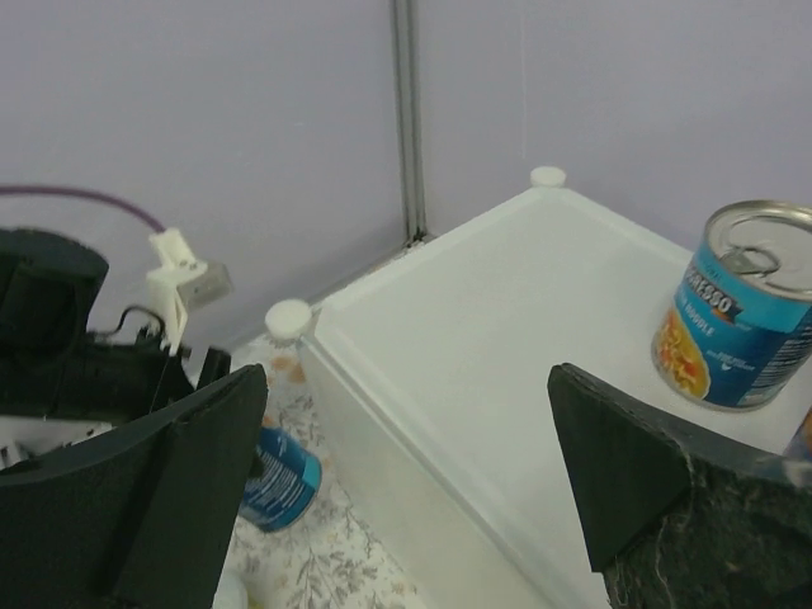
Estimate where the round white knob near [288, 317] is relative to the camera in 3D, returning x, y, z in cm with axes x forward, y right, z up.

38.1, -9.3, -0.6

